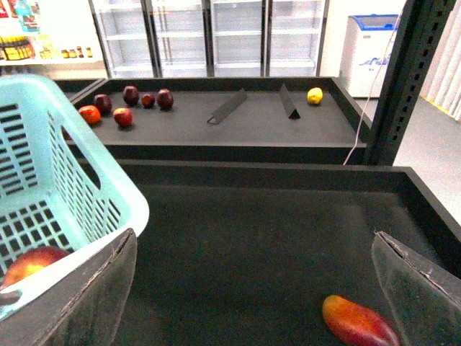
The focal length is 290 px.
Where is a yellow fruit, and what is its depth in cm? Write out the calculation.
Location: (315, 96)
Edge pixels: (315, 87), (315, 105)
Size in the image = 105 − 87 = 18 px
Physical size ≈ 8.1 cm
Depth = focal length × physical size ÷ size in the image = 290 × 8.1 ÷ 18 = 130.5 cm
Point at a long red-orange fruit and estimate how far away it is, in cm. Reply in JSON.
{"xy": [359, 323], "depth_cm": 43.5}
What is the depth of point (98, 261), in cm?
7.9
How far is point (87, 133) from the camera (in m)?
0.33
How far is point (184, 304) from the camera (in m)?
0.52
